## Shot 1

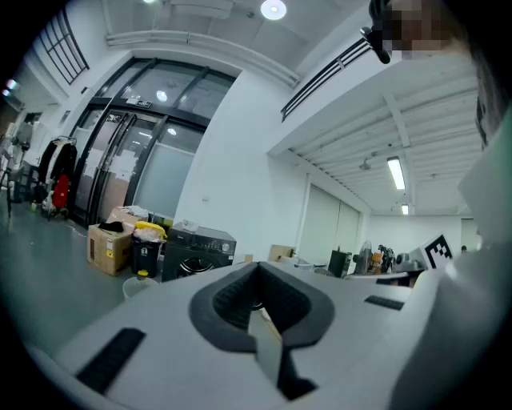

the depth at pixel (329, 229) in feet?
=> 10.0
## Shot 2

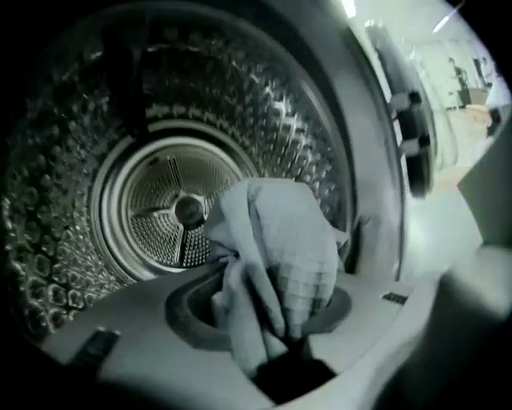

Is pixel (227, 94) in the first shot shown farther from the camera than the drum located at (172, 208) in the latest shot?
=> yep
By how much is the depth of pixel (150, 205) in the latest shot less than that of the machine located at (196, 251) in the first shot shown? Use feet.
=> 2.0
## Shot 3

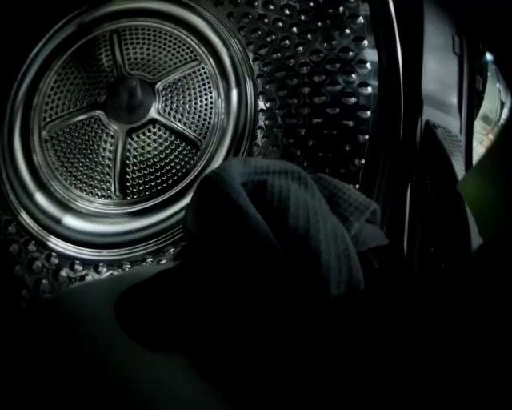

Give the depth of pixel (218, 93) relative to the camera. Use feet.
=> 0.8
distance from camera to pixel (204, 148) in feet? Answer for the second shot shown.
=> 1.2
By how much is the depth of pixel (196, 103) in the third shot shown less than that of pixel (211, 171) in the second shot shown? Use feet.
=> 0.6
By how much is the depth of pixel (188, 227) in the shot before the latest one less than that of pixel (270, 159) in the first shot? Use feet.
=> 6.2
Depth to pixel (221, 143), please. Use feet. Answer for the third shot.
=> 1.0
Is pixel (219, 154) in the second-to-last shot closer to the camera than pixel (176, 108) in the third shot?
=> nope
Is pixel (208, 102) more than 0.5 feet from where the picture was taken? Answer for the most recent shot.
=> yep
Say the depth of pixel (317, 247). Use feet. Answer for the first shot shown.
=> 9.3
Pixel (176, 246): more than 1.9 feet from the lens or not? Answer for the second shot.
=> nope
